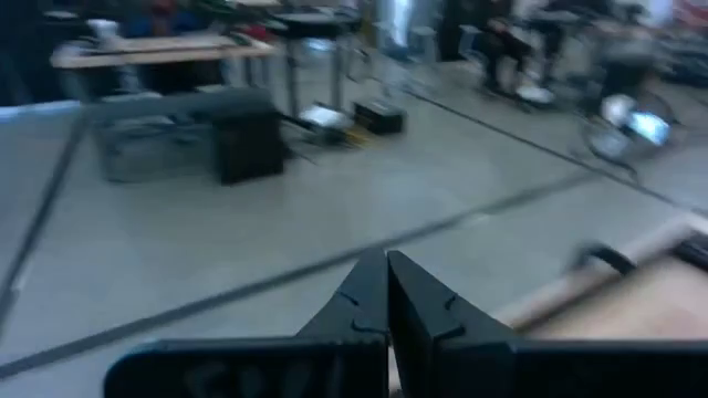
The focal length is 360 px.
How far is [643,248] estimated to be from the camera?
21.91 inches

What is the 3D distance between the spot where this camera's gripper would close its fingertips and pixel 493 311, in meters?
1.58

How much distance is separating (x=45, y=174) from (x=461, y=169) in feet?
9.77

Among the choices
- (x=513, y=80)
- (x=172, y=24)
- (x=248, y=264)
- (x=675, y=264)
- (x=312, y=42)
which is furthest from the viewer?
(x=513, y=80)

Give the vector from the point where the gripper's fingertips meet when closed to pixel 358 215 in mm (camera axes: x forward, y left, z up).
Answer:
(2021, -1, -56)

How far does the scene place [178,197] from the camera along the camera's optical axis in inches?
88.85

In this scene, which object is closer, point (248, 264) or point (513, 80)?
point (248, 264)

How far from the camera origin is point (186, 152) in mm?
2843

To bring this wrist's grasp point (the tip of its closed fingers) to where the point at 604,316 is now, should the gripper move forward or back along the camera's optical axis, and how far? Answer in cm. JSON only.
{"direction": "forward", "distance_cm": 35.2}

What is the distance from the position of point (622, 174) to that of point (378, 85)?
8.420ft

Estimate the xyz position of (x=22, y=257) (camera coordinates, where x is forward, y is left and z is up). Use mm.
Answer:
(1761, 1662, -272)

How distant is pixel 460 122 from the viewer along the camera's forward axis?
11.468 feet

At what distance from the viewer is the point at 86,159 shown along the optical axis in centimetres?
270.7

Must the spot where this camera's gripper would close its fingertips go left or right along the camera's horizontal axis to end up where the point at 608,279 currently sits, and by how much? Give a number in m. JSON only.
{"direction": "right", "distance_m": 0.348}

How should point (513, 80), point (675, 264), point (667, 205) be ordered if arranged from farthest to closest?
point (513, 80), point (667, 205), point (675, 264)

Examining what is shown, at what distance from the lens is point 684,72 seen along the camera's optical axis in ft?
12.87

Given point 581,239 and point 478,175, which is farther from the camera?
point 478,175

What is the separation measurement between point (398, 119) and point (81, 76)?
2.26 m

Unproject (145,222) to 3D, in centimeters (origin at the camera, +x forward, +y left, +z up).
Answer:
(201.9, 120.1, -11.6)

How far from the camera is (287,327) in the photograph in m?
1.44

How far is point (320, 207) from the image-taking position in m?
2.20

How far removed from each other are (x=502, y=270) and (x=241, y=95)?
2.00 metres

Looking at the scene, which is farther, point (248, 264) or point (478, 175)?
point (478, 175)

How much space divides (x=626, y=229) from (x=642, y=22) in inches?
117.32

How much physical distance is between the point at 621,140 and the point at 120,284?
3.26m

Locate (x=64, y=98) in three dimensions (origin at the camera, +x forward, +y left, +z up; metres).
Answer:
(3.645, 3.010, 1.065)

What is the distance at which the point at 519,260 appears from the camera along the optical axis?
1.80 meters
